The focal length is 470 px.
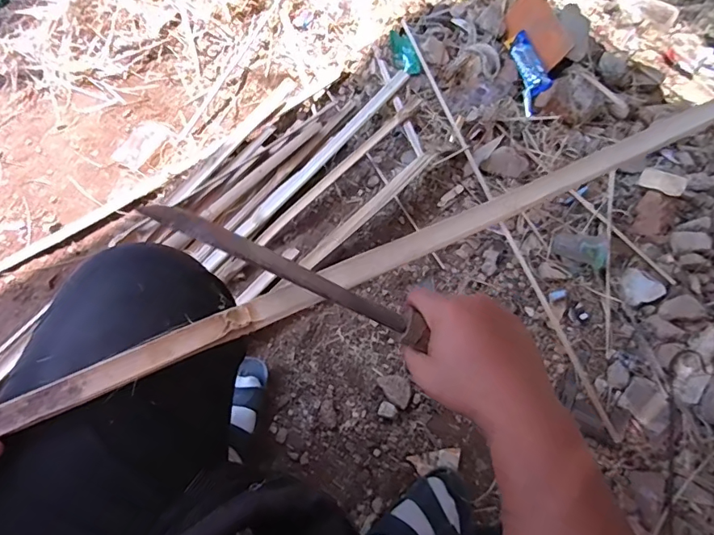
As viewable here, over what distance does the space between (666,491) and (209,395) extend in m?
0.72

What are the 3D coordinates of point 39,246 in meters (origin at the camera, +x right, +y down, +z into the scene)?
(-0.596, -0.039, 0.878)

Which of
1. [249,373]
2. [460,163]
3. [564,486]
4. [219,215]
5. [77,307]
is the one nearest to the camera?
[564,486]

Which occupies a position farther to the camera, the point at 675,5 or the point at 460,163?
the point at 675,5

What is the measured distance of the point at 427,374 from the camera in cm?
36.4

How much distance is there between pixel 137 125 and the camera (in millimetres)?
999

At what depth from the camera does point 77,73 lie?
104.4 cm

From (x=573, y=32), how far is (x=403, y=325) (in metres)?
0.91

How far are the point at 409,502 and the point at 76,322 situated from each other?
0.52 m

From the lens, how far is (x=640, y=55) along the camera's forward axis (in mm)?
1110

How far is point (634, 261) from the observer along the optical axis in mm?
900

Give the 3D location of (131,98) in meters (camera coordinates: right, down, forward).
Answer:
(-0.502, -0.376, 1.042)

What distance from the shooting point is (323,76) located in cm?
106.2

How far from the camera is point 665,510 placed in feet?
2.31

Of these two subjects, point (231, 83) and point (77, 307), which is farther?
point (231, 83)

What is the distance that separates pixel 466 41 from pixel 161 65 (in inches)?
27.25

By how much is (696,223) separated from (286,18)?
0.99 metres

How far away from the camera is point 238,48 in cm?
108.9

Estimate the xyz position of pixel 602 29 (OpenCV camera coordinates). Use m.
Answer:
(0.591, -0.574, 1.138)

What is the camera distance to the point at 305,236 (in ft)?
3.00

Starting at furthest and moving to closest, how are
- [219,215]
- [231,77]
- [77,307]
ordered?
1. [231,77]
2. [219,215]
3. [77,307]

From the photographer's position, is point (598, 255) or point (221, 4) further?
point (221, 4)

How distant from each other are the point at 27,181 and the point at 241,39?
0.55 meters
